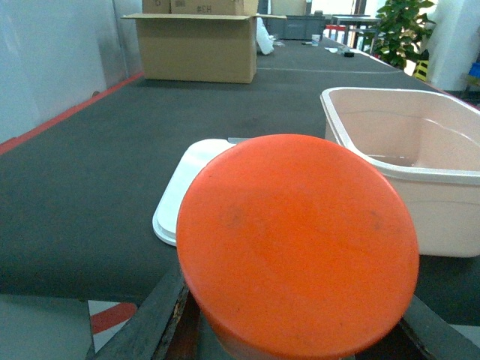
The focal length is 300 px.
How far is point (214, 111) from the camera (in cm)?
93.0
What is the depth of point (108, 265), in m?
0.40
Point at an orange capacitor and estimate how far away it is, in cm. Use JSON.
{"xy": [299, 251], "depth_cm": 6.1}
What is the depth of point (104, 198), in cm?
51.6
